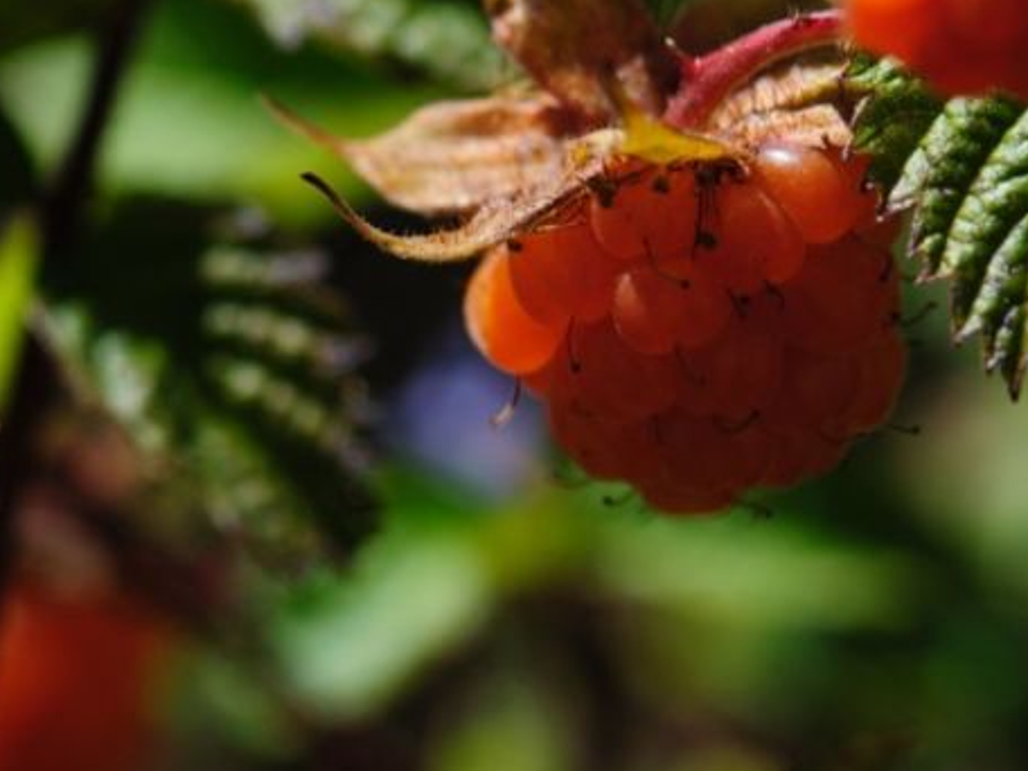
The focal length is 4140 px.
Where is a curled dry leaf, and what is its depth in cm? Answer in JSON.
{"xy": [585, 91], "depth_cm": 16.3}
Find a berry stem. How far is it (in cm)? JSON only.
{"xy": [89, 147], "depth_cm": 19.8}
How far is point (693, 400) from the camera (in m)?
0.16
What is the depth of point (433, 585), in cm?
26.5
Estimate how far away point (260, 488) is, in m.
0.19
